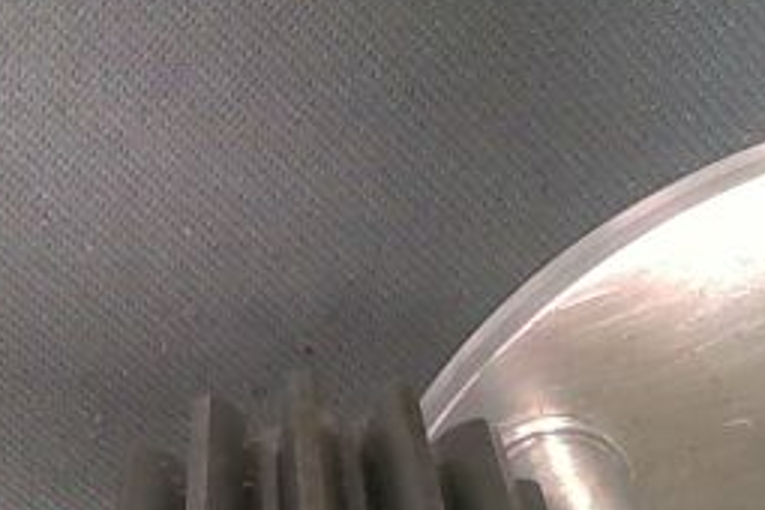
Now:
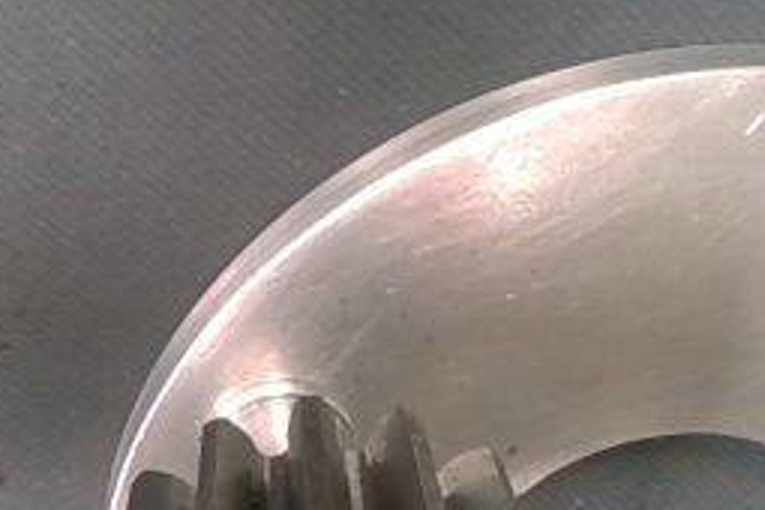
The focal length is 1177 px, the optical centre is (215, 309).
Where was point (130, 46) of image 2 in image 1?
[484, 56]
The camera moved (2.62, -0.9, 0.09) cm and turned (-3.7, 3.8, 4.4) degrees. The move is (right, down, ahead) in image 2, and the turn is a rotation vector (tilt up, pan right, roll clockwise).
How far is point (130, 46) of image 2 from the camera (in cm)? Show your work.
Same point in image 1: (484, 56)
Lens distortion: small
Without the rotation = (484, 56) rotated by (3.7, -3.8, -4.4) degrees = (384, -38)
Disparity in x = 384 − 130 = 254 px
Pixels from centre = 384 − 215 = 169 px
Depth = (focal length × move right − pixels from centre × move ahead) / disparity = (1177 × 2.62 − 169 × 0.09) / 254 = (3083.74 − 15.21) / 254 = 3068.53 / 254 = 12.1 cm
